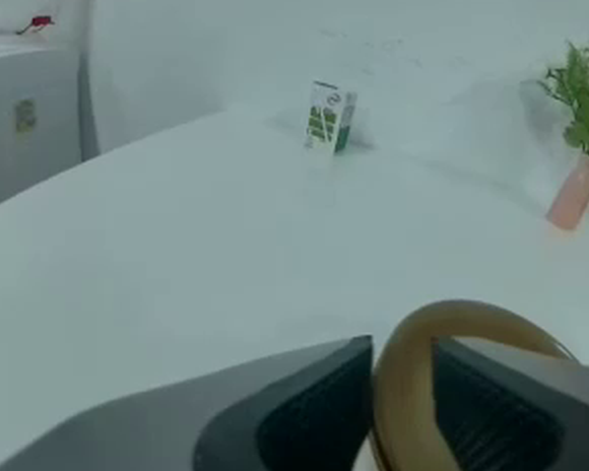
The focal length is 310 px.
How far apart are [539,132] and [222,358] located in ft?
2.03

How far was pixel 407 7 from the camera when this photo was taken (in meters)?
0.41

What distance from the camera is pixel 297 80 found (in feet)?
1.79

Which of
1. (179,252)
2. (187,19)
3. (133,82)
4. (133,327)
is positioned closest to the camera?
(133,327)

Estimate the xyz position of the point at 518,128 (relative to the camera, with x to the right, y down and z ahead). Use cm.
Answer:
(41.5, -19.8, 44.7)

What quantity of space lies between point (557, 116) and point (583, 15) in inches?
8.24

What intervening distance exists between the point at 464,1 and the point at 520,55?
14.7 centimetres

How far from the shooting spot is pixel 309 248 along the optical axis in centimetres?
28.6

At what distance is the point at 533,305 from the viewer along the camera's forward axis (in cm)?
23.5

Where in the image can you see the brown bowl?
(462,315)

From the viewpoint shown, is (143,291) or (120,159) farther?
(120,159)

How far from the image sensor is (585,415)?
43 mm

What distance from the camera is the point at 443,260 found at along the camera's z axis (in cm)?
28.8

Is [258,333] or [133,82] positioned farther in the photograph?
[133,82]

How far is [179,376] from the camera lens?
6.99 inches

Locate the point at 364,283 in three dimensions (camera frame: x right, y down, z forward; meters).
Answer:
(0.057, 0.041, 0.255)

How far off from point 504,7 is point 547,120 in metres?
0.24

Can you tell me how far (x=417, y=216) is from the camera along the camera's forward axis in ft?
1.17
